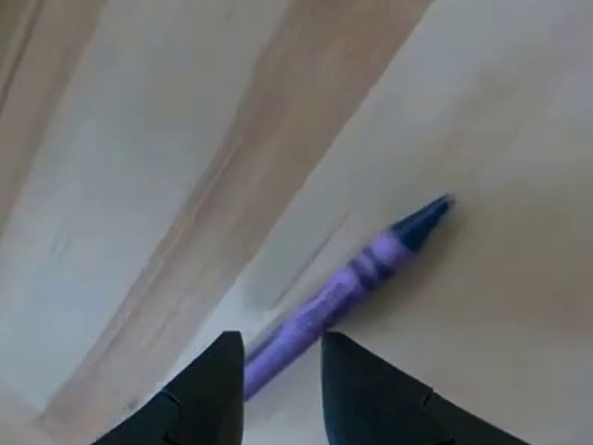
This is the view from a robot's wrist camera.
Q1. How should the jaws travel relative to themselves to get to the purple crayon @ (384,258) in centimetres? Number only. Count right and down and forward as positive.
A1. 2.0, -2.3, 0.0

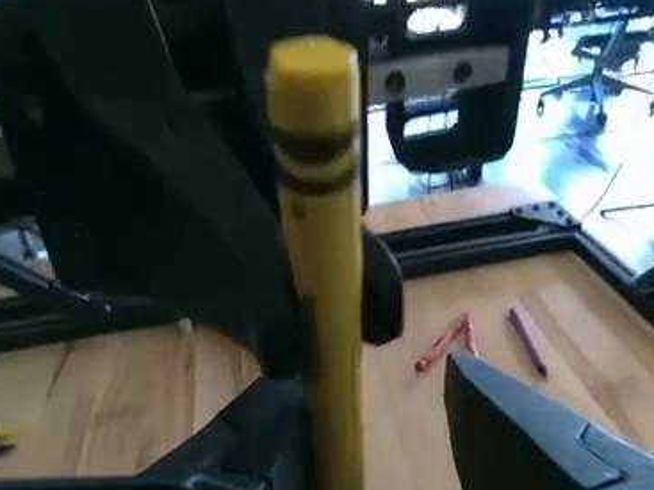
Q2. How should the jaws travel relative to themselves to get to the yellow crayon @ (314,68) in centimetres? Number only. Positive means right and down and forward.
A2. -1.3, -5.5, -3.7

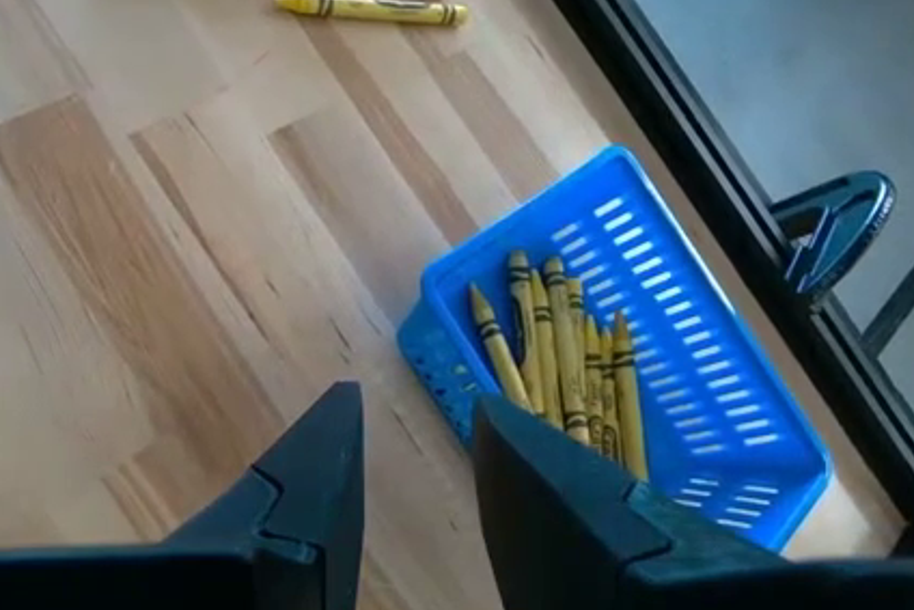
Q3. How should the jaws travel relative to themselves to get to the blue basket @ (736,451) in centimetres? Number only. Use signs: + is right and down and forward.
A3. 14.3, 10.6, 15.4

